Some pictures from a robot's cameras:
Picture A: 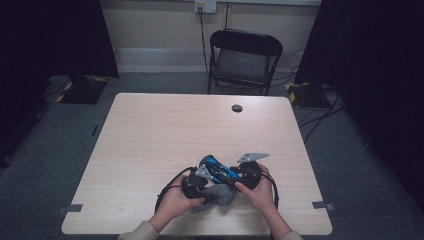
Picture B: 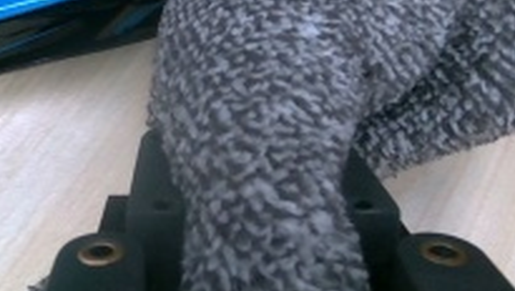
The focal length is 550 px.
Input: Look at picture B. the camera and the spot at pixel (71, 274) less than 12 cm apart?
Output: yep
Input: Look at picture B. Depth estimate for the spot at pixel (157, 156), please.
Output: approx. 8.8 cm
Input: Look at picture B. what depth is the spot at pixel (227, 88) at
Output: approx. 7.7 cm
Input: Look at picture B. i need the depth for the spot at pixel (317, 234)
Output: approx. 6.9 cm
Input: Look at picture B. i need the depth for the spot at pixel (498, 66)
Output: approx. 8.9 cm
